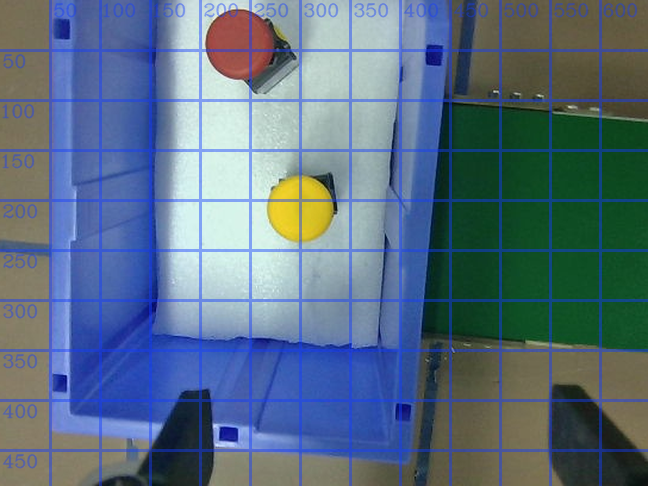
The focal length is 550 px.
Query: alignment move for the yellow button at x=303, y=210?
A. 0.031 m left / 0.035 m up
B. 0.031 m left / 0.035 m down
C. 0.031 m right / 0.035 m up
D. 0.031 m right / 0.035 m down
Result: A
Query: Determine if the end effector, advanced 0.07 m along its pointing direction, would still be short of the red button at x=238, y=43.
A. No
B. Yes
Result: B
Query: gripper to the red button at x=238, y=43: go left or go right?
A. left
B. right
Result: A
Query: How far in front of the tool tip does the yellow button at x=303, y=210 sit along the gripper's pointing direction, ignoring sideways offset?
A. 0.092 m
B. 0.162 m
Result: B
